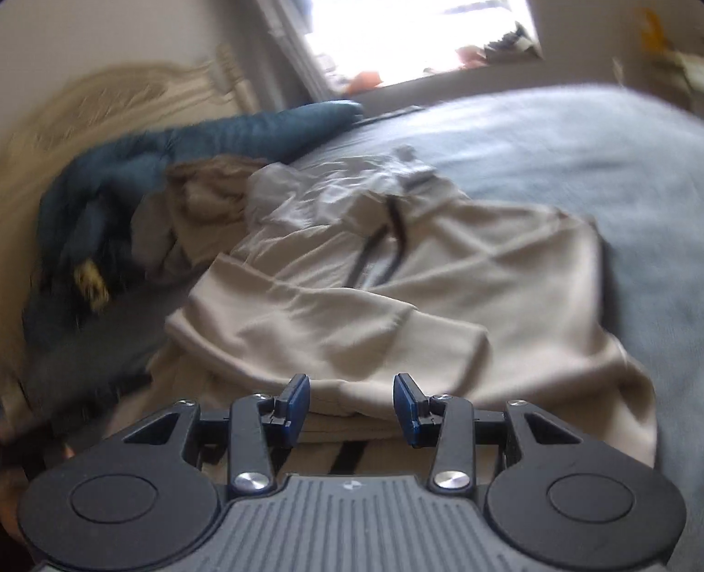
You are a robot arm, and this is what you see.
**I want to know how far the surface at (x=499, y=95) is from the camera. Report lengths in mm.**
1153 mm

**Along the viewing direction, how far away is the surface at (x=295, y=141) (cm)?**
122.4 cm

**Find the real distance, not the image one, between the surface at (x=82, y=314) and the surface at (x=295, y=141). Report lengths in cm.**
95.8 cm

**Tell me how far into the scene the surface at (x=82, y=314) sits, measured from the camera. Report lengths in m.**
0.734 m

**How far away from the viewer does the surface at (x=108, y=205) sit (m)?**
0.810 m

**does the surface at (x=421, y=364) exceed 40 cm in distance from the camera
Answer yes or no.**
No

